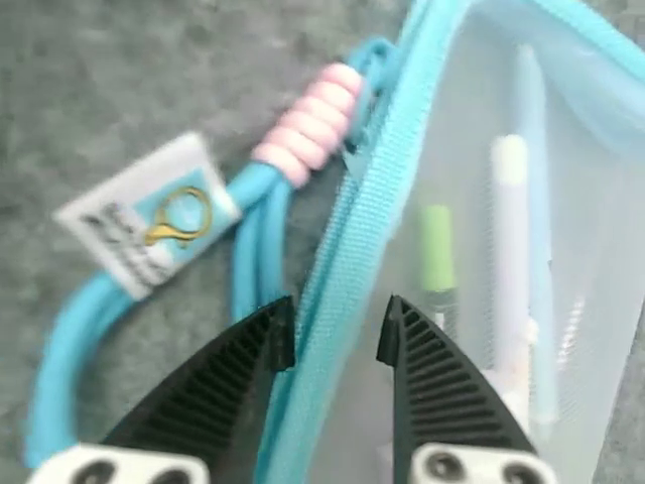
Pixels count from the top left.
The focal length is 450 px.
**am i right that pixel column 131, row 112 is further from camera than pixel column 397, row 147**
no

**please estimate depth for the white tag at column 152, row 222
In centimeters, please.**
9.8 cm, roughly.

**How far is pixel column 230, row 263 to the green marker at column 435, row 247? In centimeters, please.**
Roughly 7.0 cm.

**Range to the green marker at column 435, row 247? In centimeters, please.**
Roughly 15.1 cm from the viewpoint.

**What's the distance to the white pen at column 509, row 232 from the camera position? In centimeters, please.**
The white pen at column 509, row 232 sits about 16.6 cm away.

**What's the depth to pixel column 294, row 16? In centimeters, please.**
Around 11.8 cm.

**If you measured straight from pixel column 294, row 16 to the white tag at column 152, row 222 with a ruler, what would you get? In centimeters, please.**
I'd say 6.4 cm.

